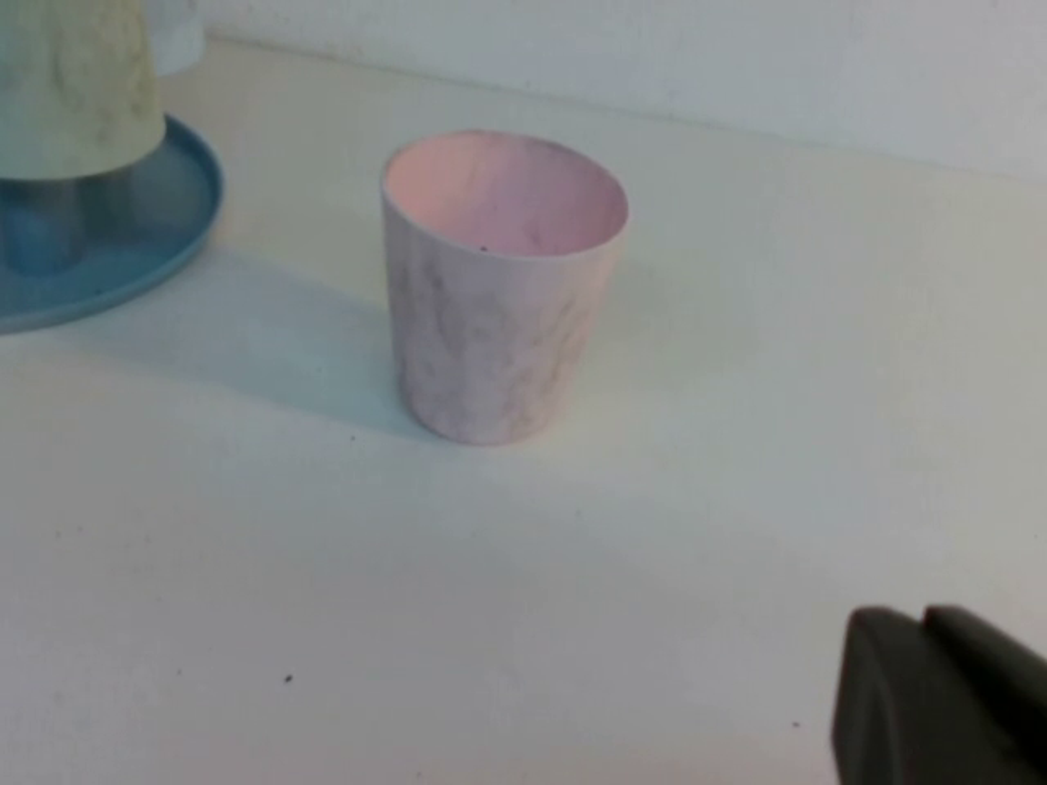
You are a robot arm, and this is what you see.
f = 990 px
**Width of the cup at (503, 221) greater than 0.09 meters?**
No

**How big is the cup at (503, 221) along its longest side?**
Approximately 0.103 meters

